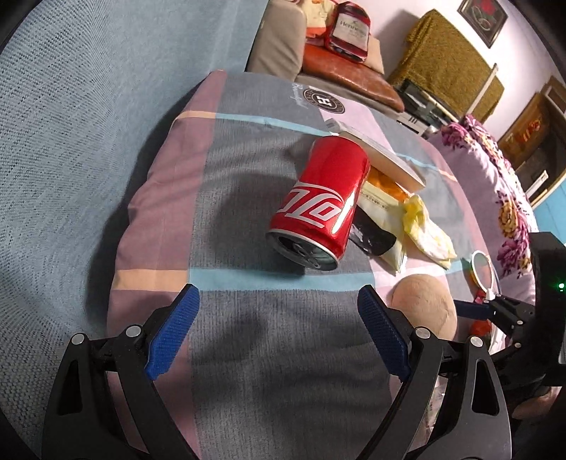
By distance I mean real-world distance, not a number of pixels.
What's the straight distance from pixel x=161, y=393 over to pixel x=443, y=175? Answer: 55.9 cm
Range to pixel x=119, y=133? Answer: 16.0 cm
How much more distant than pixel x=260, y=199 is pixel x=443, y=175? Answer: 17.4 cm
Camera distance of pixel x=425, y=293? Answer: 15.8 cm
Tell me how far into the scene pixel x=414, y=322 sits, measured from the camera. Answer: 14.6 cm
Pixel x=361, y=211 and pixel x=161, y=393: which of them is farther from the lens? Answer: Pixel x=361, y=211
Estimate the true distance between pixel x=414, y=322 and pixel x=425, y=293. Answer: 3.0 cm
Straight-line distance, pixel x=260, y=199 to pixel x=361, y=211? Answer: 9.7 cm
